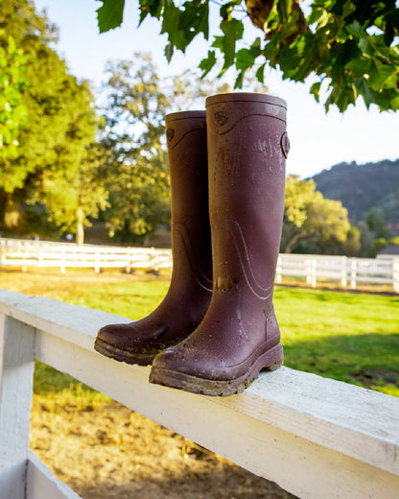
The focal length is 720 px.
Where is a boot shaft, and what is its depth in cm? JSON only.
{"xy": [246, 187], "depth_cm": 104.7}
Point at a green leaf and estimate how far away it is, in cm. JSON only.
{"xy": [230, 39], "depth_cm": 140.9}
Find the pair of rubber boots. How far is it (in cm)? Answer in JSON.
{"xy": [216, 251], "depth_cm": 106.0}
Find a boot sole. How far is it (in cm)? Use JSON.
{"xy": [218, 385], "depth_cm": 94.1}
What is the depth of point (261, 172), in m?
1.05
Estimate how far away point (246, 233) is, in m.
1.05
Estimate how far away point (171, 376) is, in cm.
95.7
